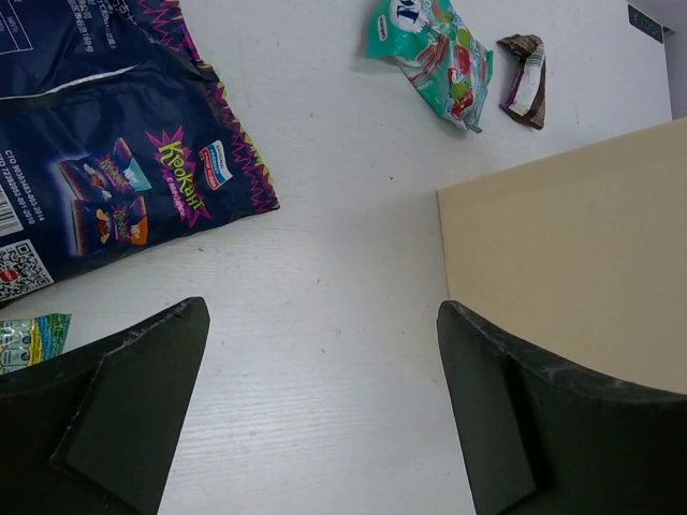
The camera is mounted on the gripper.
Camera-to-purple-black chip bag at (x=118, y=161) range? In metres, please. 0.232m, roughly.
